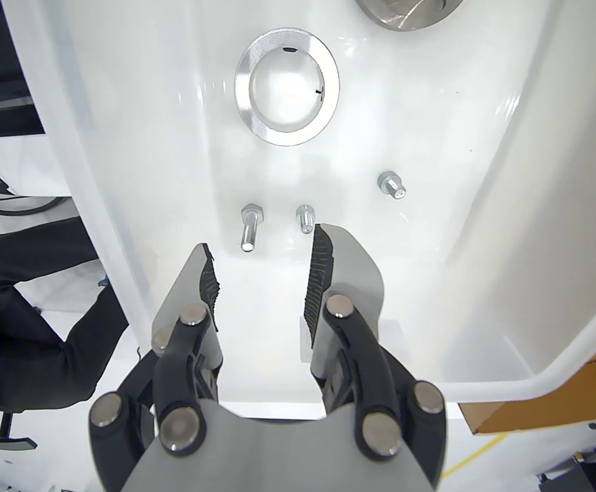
Operator: Find the distance between the shallow white plastic tray at pixel (524, 198) and the camera.
Robot: ~174 mm
Operator: how far apart the surface at (423, 319) and the surface at (232, 218)
Robot: ~188 mm
Operator: Where along the depth axis is the surface at (355, 284), counting from the camera?
Robot: ~96 mm
Operator: depth of the surface at (542, 59) relative to the surface at (393, 433), how much more
Robot: ~73 mm
Operator: what depth is the surface at (83, 52) at
Robot: ~122 mm
Operator: What's the as-the-crow-flies distance from the shallow white plastic tray at pixel (524, 198) to the surface at (471, 235)?
Robot: ~39 mm
